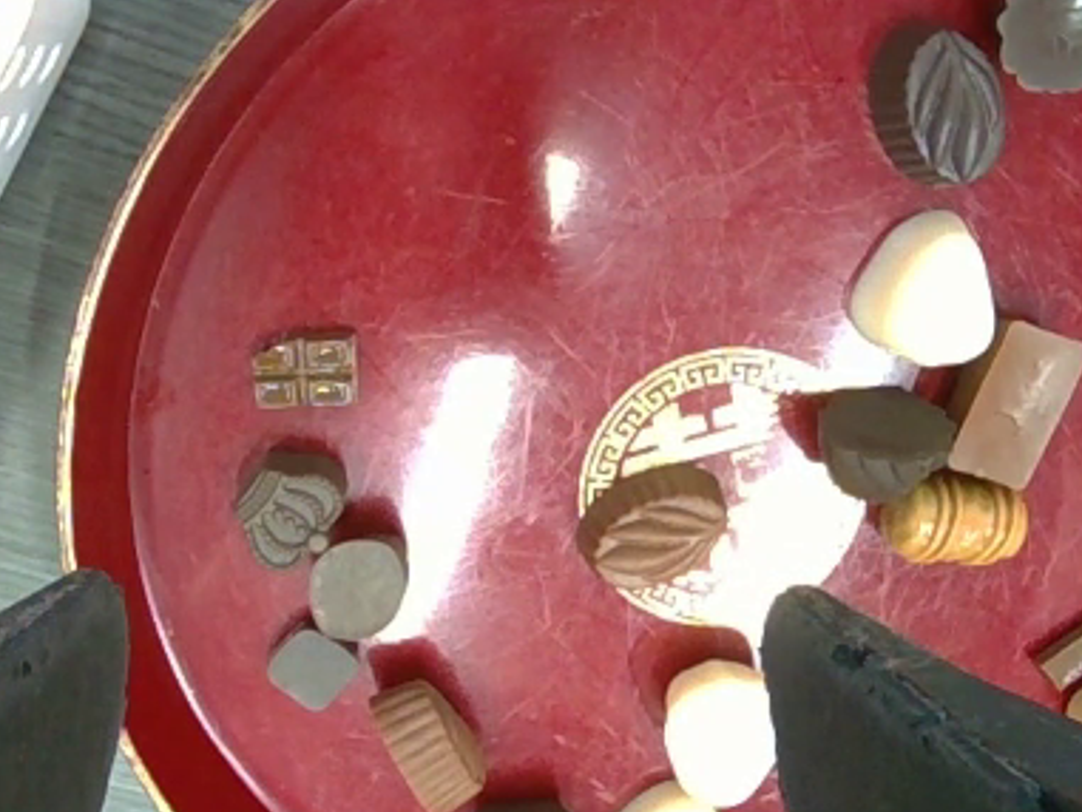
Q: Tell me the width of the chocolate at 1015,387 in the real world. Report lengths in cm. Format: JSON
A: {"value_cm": 2.5}
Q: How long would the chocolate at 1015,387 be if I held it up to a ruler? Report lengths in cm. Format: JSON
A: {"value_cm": 3.6}
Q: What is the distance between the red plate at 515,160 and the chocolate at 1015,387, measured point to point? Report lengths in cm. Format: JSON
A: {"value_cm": 12.3}
